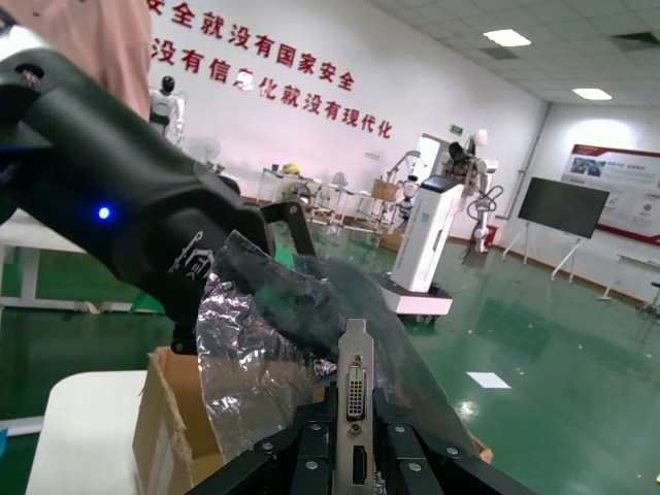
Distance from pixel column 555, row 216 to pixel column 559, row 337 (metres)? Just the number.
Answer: 3.95
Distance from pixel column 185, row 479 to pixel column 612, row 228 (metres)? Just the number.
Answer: 8.23
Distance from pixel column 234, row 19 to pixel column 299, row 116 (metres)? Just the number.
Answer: 1.64
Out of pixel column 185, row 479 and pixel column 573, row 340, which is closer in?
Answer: pixel column 185, row 479
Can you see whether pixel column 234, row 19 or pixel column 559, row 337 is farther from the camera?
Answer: pixel column 234, row 19
